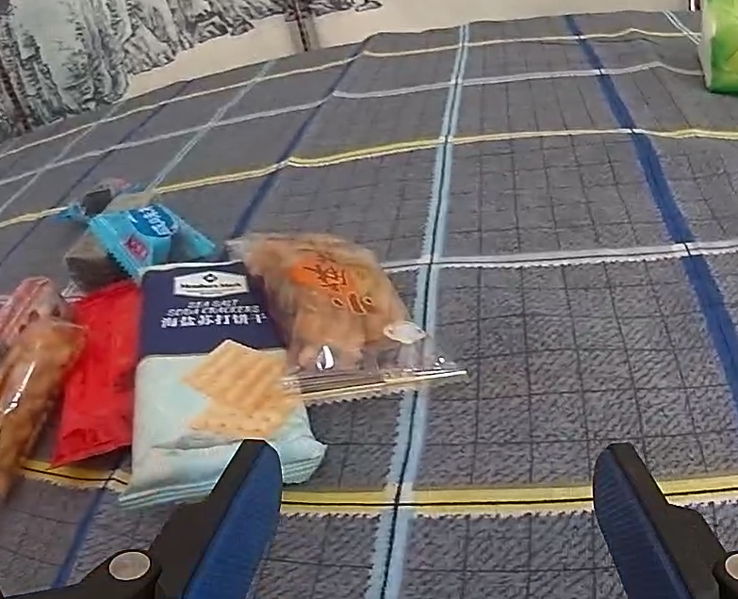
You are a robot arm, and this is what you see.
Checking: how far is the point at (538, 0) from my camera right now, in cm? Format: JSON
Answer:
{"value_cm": 60.2}
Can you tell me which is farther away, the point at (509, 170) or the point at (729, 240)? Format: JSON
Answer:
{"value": "point at (509, 170)"}
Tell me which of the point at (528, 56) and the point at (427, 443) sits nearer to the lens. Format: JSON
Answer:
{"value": "point at (427, 443)"}
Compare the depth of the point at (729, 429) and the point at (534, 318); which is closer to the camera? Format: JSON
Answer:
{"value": "point at (729, 429)"}
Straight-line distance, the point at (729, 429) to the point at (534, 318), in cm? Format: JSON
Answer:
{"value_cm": 7.8}
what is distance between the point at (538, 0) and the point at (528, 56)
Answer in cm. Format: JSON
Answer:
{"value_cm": 25.6}
